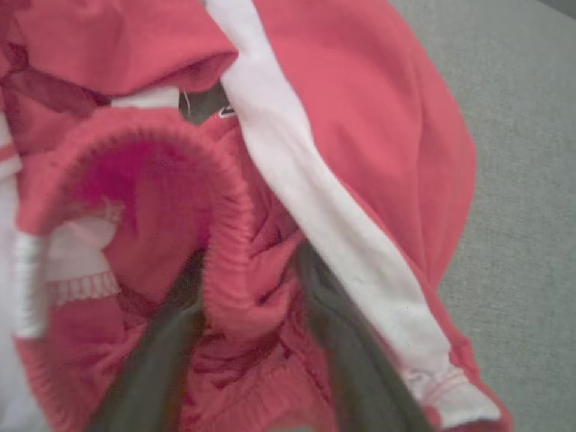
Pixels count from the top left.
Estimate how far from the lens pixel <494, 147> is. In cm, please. 16.2 cm
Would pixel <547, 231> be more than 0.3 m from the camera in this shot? no
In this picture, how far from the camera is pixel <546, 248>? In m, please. 0.157 m
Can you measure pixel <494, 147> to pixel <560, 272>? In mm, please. 72 mm
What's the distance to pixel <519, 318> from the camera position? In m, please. 0.145 m
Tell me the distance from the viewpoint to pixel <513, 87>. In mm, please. 178 mm
